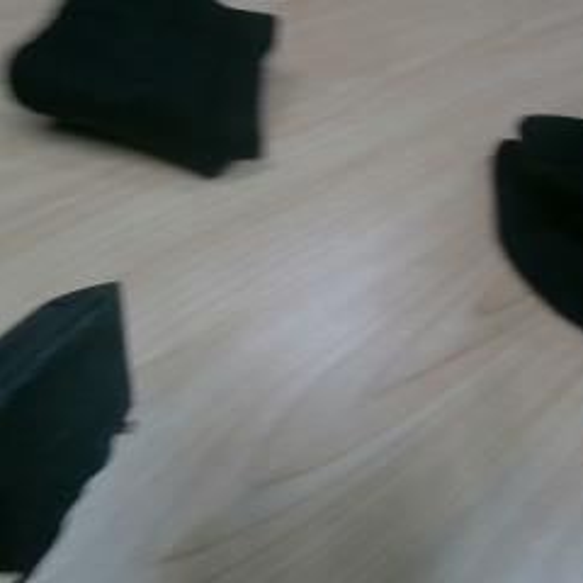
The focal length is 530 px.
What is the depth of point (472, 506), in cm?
12.9
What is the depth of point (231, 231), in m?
0.18
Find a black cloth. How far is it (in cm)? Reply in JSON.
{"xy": [137, 69], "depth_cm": 19.4}
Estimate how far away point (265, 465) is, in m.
0.13
